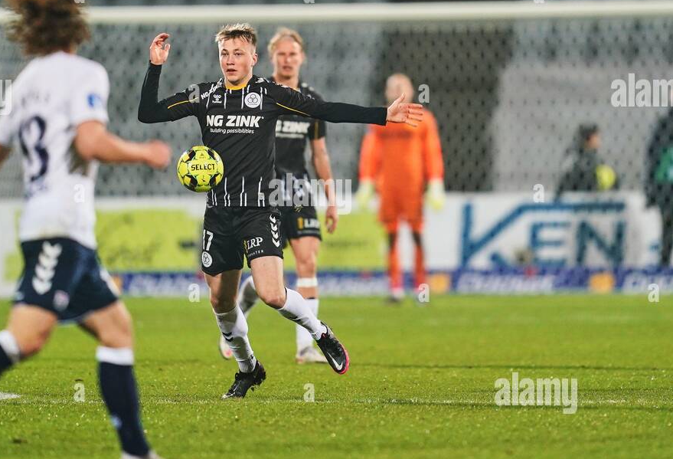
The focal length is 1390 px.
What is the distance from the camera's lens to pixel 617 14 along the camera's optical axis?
643 inches

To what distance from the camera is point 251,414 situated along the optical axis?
6778 mm

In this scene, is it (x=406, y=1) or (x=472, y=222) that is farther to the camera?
(x=406, y=1)

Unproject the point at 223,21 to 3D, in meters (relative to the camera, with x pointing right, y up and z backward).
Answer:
(-1.34, 2.49, -16.52)

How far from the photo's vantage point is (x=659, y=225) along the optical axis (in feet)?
53.9

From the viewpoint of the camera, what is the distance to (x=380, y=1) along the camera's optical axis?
71.4 ft

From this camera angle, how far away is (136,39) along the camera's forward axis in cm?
1919

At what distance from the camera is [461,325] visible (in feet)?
41.4

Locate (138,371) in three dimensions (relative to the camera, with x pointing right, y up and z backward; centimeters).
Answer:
(-128, -92, -893)

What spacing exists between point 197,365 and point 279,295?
1954mm

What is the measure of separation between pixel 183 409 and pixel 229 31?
1.95 meters

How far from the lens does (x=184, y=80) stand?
1914 centimetres

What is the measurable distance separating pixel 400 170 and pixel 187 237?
2.80m

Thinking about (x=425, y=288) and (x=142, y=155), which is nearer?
(x=142, y=155)

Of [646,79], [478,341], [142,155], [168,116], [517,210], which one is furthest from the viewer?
[646,79]

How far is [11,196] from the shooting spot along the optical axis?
17.0 meters

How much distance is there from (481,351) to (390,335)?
1.52 meters

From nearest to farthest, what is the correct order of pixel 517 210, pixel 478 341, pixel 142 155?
1. pixel 142 155
2. pixel 478 341
3. pixel 517 210

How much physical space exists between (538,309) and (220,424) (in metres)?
8.41

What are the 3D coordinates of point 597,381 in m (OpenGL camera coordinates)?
(1.57, -0.91, -8.36)

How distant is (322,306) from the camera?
14976 millimetres

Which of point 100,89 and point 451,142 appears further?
point 451,142

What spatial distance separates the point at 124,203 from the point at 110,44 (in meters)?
3.12
